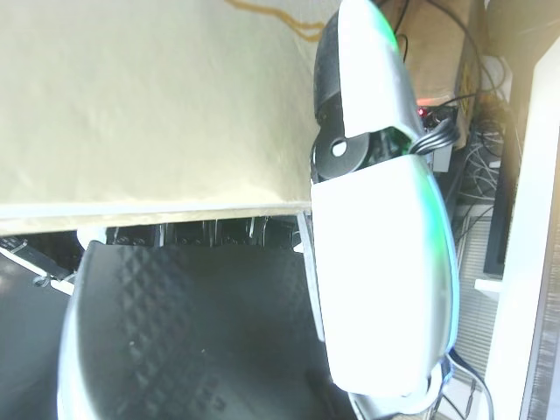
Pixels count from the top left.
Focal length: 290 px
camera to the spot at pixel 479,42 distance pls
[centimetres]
The camera is 70.4 centimetres from the spot at pixel 479,42.
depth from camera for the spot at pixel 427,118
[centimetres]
Close to 62.5 centimetres.
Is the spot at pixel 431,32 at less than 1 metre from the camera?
yes
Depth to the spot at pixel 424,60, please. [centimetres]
About 64.2 centimetres from the camera.
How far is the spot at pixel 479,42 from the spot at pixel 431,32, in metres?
It's about 0.156 metres.
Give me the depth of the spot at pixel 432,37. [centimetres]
Depth: 64.8 centimetres.
